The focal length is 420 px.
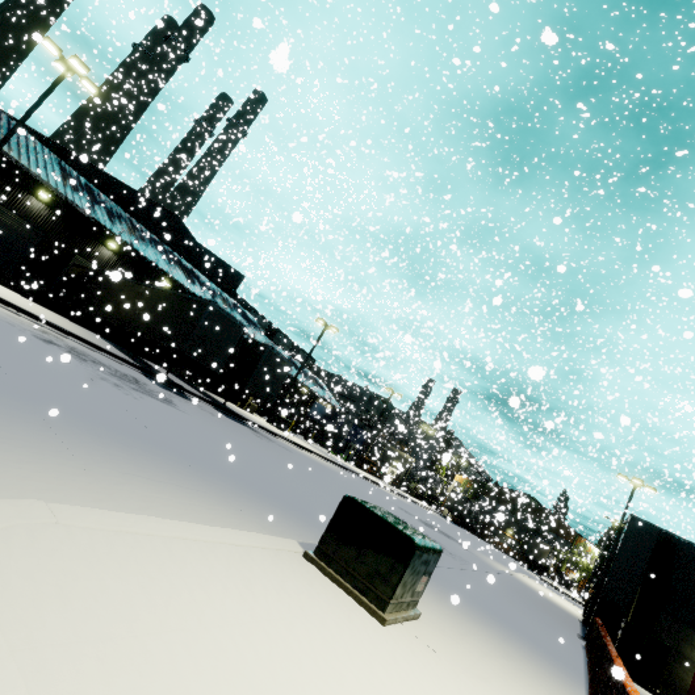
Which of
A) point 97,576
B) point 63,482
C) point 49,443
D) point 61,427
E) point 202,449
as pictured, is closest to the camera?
point 97,576

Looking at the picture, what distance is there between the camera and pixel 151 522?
4.34 m

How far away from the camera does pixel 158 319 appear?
21352 mm

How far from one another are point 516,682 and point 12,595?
6.80 m

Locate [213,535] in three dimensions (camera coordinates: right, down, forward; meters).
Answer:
(-1.56, 2.19, 4.95)

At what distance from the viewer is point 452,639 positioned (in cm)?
653

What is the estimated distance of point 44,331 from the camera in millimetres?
15286

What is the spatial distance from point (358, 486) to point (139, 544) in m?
25.8

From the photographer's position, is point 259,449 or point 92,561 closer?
point 92,561

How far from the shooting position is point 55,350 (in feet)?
42.7

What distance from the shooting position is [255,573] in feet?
15.3

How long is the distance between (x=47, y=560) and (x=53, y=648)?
32.6 inches

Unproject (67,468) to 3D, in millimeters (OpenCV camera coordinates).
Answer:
(-3484, 1507, 5277)

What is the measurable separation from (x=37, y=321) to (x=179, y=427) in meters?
8.98

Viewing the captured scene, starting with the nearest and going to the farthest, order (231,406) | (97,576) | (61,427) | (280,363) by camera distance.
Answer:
1. (97,576)
2. (61,427)
3. (280,363)
4. (231,406)

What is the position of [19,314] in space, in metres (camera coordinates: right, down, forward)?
(-12.13, -1.21, 15.56)

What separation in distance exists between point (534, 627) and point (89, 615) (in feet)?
43.0

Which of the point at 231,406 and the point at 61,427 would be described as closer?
the point at 61,427

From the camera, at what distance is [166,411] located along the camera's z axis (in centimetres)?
1360

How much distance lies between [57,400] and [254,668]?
691cm

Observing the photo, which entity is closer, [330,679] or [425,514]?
[330,679]

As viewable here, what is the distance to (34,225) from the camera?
26.9m

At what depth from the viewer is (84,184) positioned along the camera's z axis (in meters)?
26.9
